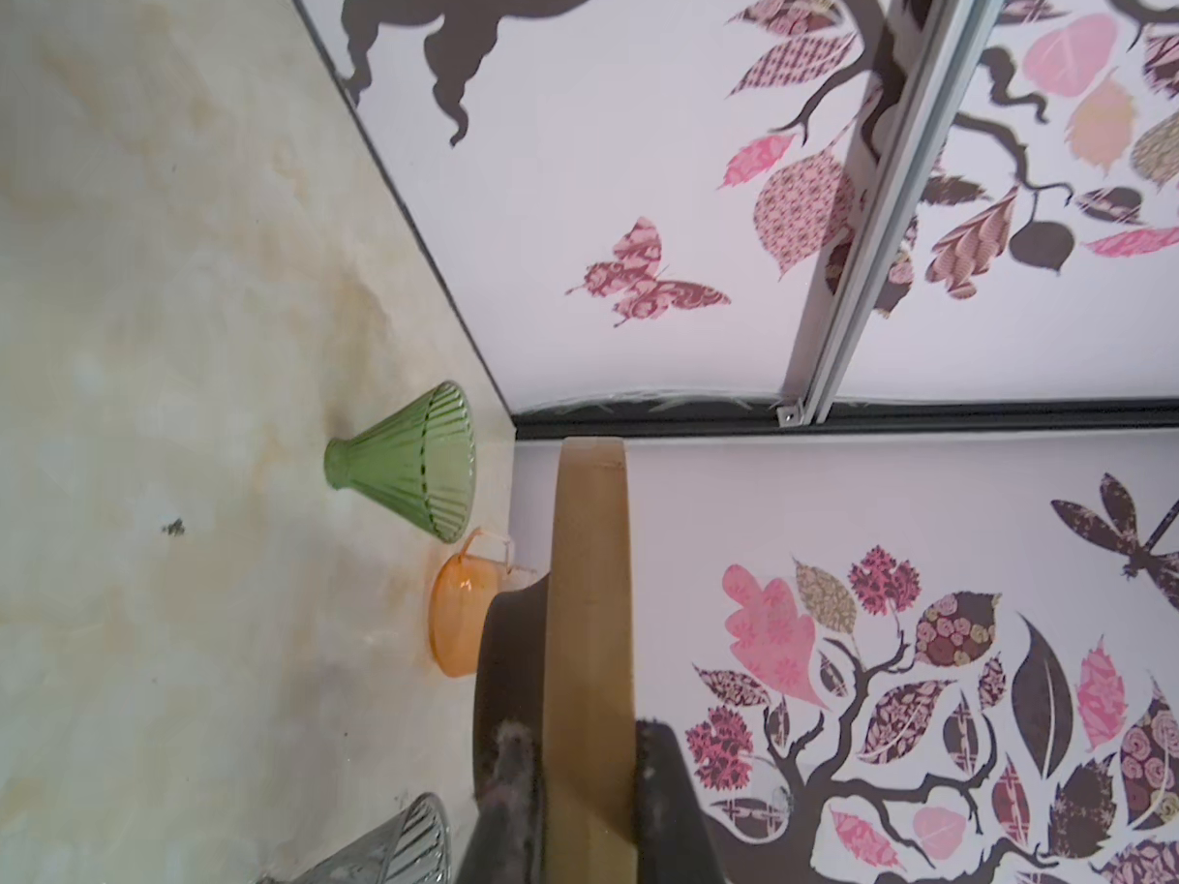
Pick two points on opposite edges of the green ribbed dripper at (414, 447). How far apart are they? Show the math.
Physical size ≈ 8.2 cm
Edge pixels: (386, 507), (447, 381)
Size in pixels = √((447 - 386)² + (507 - 381)²) = 140 px
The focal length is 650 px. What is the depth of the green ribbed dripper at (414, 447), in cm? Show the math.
Depth = focal length · physical size / size in pixels = 650 · 8.2 / 140 = 38.1 cm
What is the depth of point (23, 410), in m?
0.220
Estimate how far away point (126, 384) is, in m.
0.262
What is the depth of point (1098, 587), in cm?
79.9
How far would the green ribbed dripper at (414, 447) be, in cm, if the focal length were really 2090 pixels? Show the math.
Depth = focal length · physical size / size in pixels = 2090 · 8.2 / 140 = 122.4 cm
